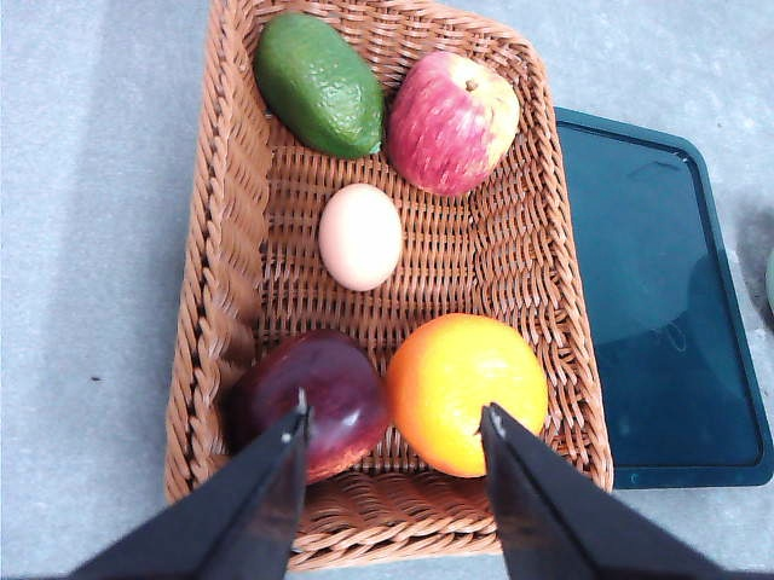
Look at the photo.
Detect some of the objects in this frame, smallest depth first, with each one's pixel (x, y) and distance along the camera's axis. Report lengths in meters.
1. red apple: [346, 396]; 0.222 m
2. orange fruit: [439, 381]; 0.243 m
3. egg: [360, 233]; 0.275 m
4. brown wicker basket: [254, 278]; 0.277 m
5. green avocado: [307, 75]; 0.282 m
6. red apple: [452, 117]; 0.284 m
7. dark teal tray: [682, 402]; 0.370 m

